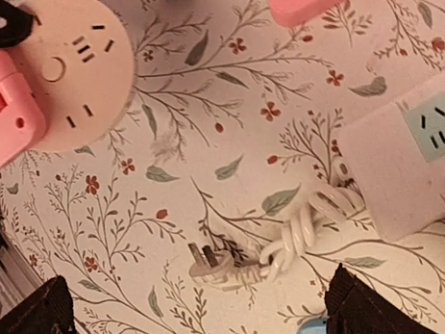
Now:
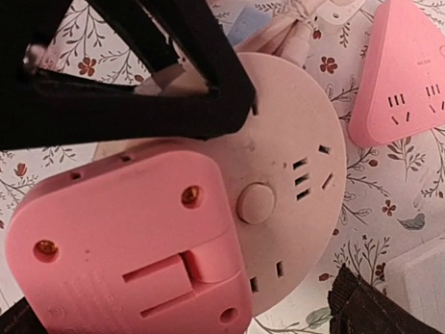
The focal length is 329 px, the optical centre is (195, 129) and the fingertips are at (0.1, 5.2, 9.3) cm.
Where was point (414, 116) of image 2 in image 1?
out of view
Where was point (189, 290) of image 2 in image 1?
out of view
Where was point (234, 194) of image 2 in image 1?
[38, 67]
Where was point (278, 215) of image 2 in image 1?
[71, 73]
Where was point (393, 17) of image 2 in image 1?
out of view
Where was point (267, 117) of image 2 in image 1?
[48, 23]
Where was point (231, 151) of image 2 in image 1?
[30, 46]
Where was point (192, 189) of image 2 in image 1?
out of view
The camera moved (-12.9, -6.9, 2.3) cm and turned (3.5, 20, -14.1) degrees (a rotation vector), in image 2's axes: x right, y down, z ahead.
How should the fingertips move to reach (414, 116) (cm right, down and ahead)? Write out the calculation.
Same point in image 1: out of view, so can't triangulate
Depth by eye ≈ 21.3 cm
Right of the camera ≈ 16.8 cm
Down from the camera ≈ -0.9 cm
Offset = (right, down, depth) - fingertips = (16.8, -0.9, 21.3) - (0.1, 5.2, 9.3) = (16.7, -6.1, 12.0) cm
Is that point where the fingertips would close? no
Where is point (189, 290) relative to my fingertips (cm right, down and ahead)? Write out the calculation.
Same point in image 1: out of view, so can't triangulate
Depth by eye ≈ 7.6 cm
Right of the camera ≈ -0.2 cm
Down from the camera ≈ 4.1 cm
Offset = (right, down, depth) - fingertips = (-0.2, 4.1, 7.6) - (0.1, 5.2, 9.3) = (-0.3, -1.1, -1.7) cm
Is that point where the fingertips would close? maybe
